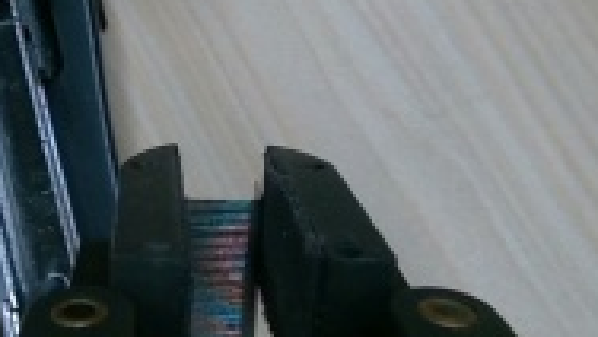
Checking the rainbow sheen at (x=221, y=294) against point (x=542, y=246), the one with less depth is the rainbow sheen at (x=221, y=294).
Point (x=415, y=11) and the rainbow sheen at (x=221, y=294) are 0.141 meters apart.
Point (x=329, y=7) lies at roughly 0.211 meters from the camera.
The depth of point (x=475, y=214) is 0.205 meters.
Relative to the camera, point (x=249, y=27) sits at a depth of 0.206 meters.
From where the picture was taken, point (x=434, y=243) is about 0.201 meters away.
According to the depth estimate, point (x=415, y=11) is 0.215 meters from the camera.
